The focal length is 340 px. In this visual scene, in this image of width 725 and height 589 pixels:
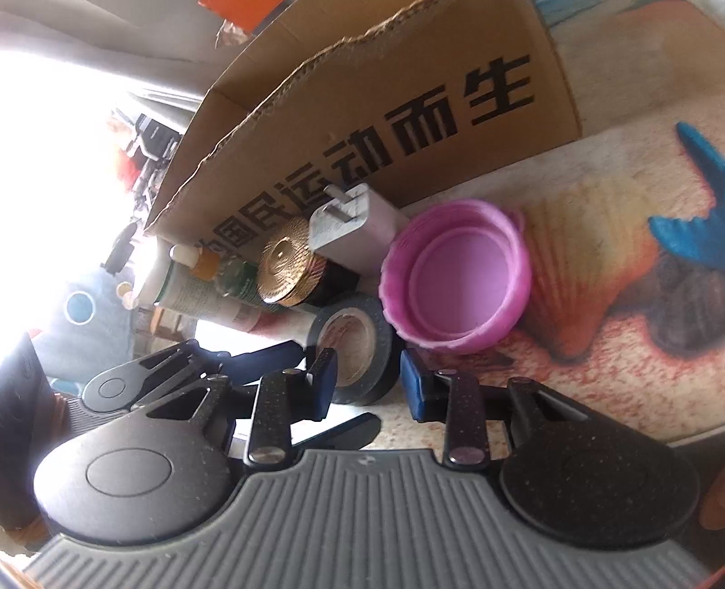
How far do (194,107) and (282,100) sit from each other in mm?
1379

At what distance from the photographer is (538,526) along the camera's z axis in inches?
1.44

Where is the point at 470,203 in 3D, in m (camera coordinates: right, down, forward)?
(0.049, -0.035, 0.153)

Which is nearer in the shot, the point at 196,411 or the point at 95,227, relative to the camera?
the point at 196,411

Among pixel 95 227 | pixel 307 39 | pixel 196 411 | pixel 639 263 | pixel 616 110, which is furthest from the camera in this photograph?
pixel 95 227

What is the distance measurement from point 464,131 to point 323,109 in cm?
6.8

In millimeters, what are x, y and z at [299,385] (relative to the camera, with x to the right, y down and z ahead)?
(-20, 32, 96)

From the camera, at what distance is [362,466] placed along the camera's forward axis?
0.053m

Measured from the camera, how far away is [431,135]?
15.4 cm

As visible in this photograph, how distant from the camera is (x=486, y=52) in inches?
4.18

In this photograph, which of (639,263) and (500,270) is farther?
(500,270)

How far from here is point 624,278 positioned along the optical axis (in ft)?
0.379

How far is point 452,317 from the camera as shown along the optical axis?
0.526ft

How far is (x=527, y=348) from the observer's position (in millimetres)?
137

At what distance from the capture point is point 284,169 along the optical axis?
0.176 metres

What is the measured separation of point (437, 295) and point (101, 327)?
2346 millimetres

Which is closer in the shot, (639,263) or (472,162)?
(639,263)

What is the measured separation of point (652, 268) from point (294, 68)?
367 millimetres

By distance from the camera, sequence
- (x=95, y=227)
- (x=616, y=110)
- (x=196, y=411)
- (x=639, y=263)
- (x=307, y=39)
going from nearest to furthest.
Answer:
(x=196, y=411) → (x=639, y=263) → (x=616, y=110) → (x=307, y=39) → (x=95, y=227)

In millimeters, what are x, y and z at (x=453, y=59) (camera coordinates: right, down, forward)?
(34, -86, 111)

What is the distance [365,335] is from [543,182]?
127 mm

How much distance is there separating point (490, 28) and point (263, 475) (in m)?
0.150

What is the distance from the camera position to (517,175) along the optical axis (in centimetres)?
16.7
